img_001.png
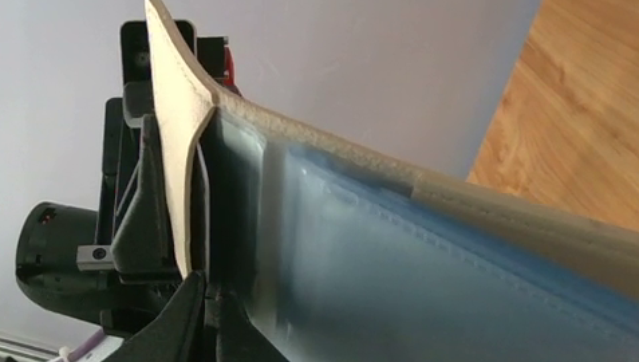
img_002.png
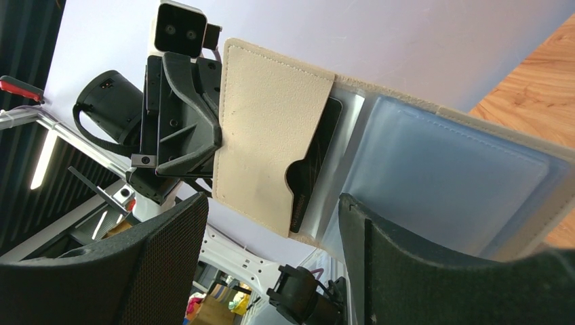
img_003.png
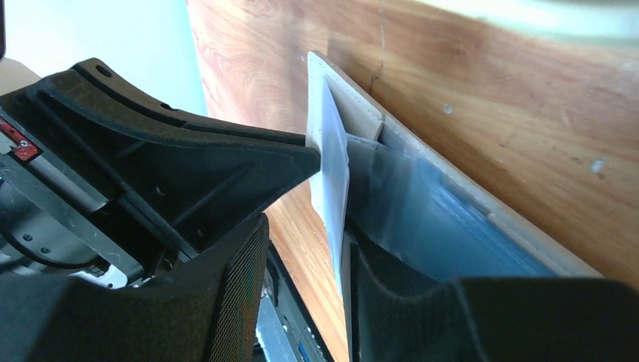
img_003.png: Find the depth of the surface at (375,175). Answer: 0.121 metres.
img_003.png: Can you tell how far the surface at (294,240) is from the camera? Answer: 0.295 metres.
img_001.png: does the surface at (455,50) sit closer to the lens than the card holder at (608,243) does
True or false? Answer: False.
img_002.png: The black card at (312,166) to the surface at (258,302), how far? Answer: 1.035 metres.
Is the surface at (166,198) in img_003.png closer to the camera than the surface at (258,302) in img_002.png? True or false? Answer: True.
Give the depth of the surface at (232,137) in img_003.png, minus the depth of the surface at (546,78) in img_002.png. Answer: -0.335 metres.
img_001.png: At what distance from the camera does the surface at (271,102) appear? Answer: 0.664 metres.
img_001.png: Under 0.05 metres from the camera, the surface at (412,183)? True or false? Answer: False.
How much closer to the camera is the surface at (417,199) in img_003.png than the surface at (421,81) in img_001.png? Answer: 0.540 metres.
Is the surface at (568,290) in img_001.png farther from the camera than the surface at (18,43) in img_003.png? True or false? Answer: False.
